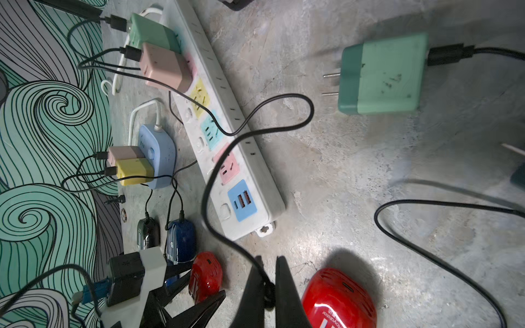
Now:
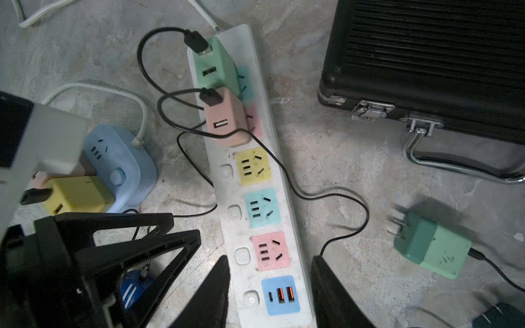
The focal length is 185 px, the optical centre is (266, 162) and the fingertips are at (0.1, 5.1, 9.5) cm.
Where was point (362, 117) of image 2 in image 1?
out of view
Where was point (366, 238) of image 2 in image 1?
[318, 119]
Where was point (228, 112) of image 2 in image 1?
[147, 58]
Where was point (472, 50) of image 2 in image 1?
out of view
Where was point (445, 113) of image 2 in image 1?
out of view
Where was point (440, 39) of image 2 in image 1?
out of view
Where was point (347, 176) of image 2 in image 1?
[281, 64]
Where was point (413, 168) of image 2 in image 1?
[344, 2]
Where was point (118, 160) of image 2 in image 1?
[149, 143]
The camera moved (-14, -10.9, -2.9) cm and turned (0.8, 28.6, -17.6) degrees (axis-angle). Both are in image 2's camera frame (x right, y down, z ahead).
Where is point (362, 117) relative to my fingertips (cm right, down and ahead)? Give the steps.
Same point in image 1: out of view, so can't triangulate
Depth: about 18.1 cm
Right of the camera: about 9.4 cm
Down from the camera: about -4.0 cm
Offset = (right, down, depth) - fingertips = (9.4, -4.0, 18.1) - (0.1, 5.1, 9.5) = (9.3, -9.1, 8.6) cm
If I closed now, would that point be between the fingertips? no
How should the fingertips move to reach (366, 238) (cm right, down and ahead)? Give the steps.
Same point in image 1: (318, 119)
Lens distortion: small
Corrected for the turn = (318, 119) rotated by (-0.8, -28.6, 17.6) degrees = (235, 126)
Parallax in x = 235 - 366 = -131 px
Pixels from centre = 235 - 266 = -31 px
Depth = (focal length * move right - pixels from centre * move ahead) / parallax = (185 * (-14) - (-31) * (-2.9)) / (-131) = (-2590 - 89.9) / (-131) = -2679.9 / (-131) = 20.5 cm
Right of the camera: about 11.1 cm
Down from the camera: about 7.9 cm
Offset = (right, down, depth) - fingertips = (11.1, 7.9, 20.5) - (0.1, 5.1, 9.5) = (11.0, 2.8, 11.0) cm
If I closed now, would that point be between the fingertips? no
